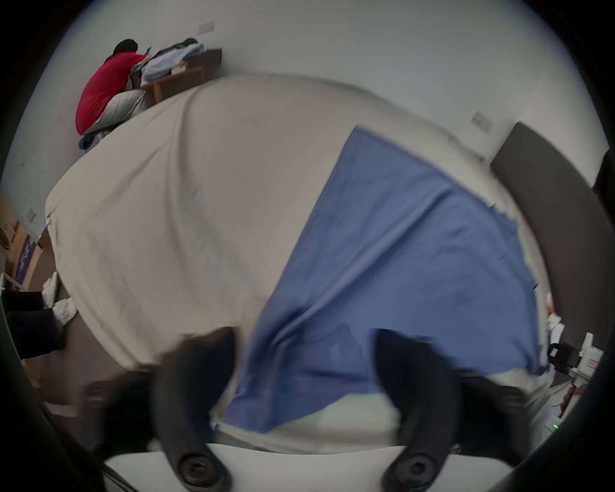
The distance from the camera to the spot at pixel 429,159 is 43.2 centimetres.
The spot at pixel 333,168 sits 28.0 centimetres from the camera.
The camera's distance to the spot at pixel 202,132 comes out to 29.5 centimetres.
Measured from the camera, the spot at pixel 224,137 is 29.0 centimetres away.
The spot at pixel 224,137 and the spot at pixel 202,132 sit about 6.9 centimetres from each other.
